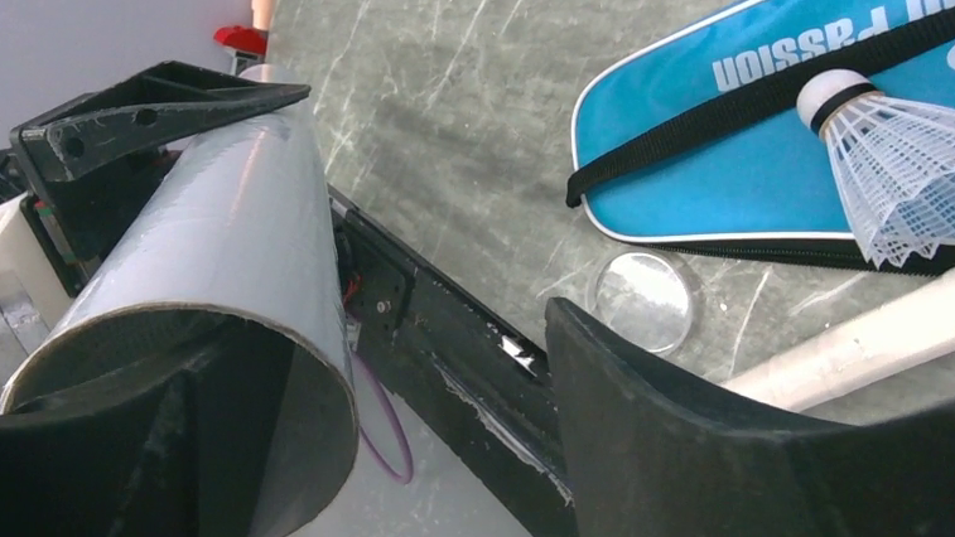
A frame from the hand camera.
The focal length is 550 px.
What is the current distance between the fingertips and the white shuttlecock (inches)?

7.1

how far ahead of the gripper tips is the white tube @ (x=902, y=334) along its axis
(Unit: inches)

1.0

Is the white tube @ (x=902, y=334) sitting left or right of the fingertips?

right

